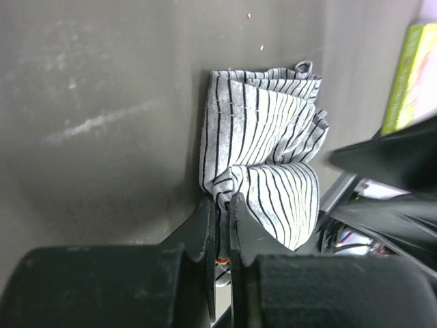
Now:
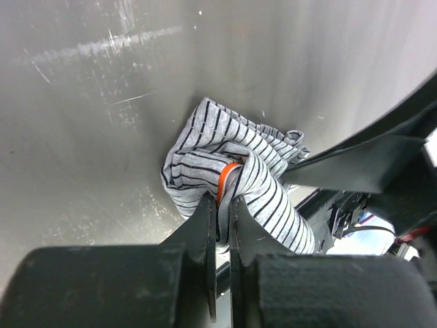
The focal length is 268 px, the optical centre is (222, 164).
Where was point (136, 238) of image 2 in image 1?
hidden
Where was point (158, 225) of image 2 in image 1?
hidden
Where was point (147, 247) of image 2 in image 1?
on the gripper
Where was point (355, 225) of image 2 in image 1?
[337, 245]
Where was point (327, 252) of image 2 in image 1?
on the gripper
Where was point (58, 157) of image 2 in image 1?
[111, 201]
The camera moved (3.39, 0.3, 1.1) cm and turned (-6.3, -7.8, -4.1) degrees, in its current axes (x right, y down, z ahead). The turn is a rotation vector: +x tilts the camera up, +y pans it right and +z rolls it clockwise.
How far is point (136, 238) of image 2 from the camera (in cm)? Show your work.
Same point in image 1: hidden, so can't triangulate
Depth ≈ 14.9 cm
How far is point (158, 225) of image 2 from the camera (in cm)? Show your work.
Same point in image 1: hidden, so can't triangulate
Depth ≈ 15.6 cm
